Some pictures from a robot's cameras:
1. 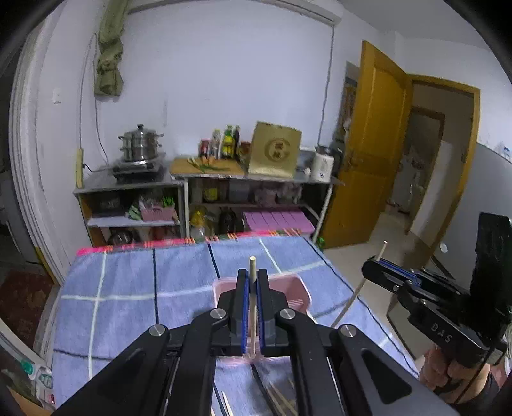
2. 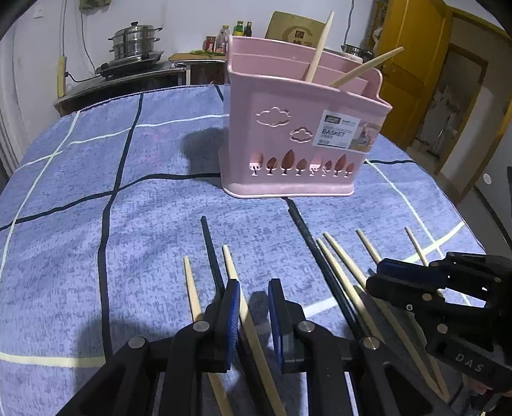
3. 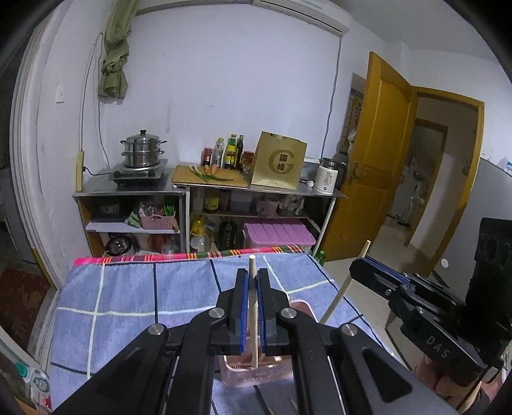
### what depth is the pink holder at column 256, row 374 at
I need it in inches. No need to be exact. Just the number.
10

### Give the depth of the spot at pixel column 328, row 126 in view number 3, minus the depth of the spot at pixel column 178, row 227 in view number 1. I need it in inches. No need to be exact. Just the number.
11

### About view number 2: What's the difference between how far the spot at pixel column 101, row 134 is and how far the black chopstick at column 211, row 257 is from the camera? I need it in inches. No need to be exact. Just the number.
5

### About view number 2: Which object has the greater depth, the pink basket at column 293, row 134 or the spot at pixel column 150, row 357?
pink basket at column 293, row 134

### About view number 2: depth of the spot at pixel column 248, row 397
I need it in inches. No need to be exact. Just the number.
3

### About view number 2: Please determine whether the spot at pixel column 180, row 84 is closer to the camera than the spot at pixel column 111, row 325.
No.

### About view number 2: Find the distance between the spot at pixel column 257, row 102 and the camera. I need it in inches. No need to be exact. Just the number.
5

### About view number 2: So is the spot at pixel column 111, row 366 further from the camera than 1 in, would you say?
Yes.

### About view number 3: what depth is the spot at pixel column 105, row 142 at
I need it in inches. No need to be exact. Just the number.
43

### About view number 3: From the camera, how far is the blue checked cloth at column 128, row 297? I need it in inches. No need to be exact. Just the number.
15

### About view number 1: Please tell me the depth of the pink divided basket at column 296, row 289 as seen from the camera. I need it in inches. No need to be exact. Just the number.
13

